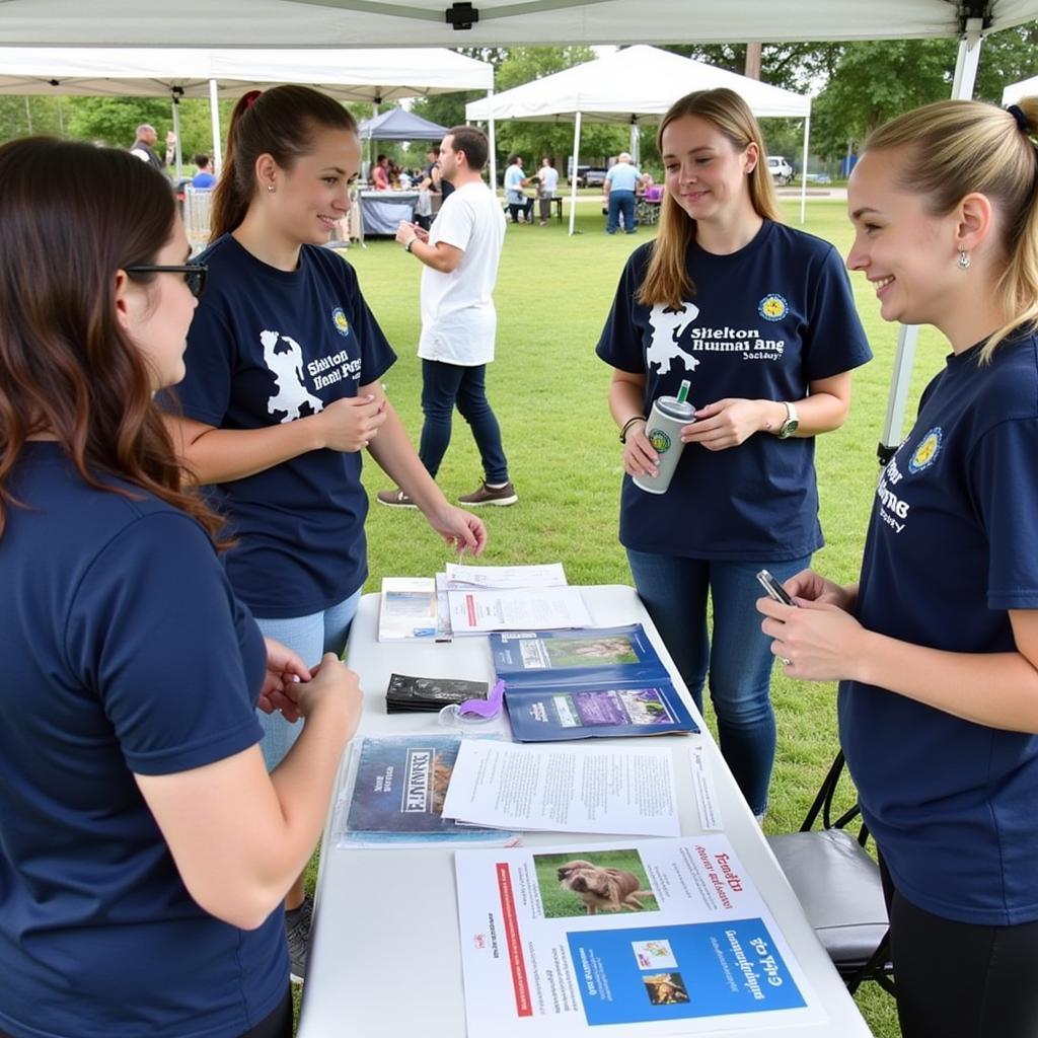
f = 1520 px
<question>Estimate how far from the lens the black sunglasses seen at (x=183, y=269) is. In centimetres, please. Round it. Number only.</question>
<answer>190</answer>
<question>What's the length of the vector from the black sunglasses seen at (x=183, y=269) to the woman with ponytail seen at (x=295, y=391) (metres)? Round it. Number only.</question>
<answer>0.85</answer>
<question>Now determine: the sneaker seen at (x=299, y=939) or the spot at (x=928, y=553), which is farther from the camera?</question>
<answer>sneaker seen at (x=299, y=939)</answer>
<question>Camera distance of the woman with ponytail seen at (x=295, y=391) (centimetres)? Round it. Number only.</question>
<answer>274</answer>
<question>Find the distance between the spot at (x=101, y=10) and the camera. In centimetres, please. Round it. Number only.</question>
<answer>341</answer>
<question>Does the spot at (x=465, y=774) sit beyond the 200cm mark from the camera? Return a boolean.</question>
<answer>True</answer>
